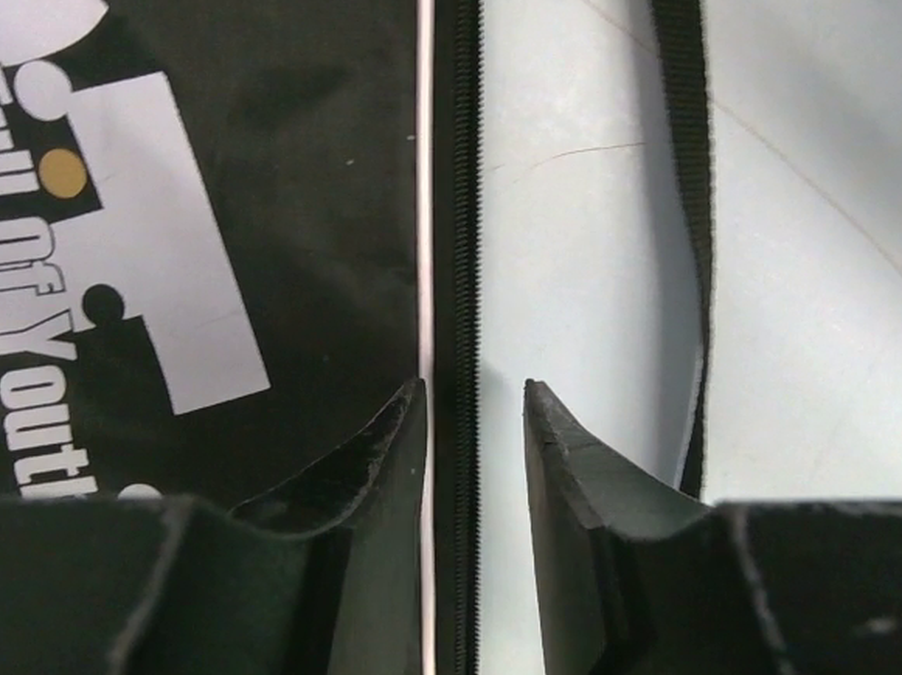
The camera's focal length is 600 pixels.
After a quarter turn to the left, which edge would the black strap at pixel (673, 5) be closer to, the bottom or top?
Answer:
Top.
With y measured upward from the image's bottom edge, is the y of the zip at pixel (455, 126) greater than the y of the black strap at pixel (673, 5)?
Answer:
No.
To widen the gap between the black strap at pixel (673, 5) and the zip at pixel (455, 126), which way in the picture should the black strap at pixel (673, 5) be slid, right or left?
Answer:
Right.
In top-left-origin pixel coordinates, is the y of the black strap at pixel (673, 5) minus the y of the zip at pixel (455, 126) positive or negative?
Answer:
Negative.
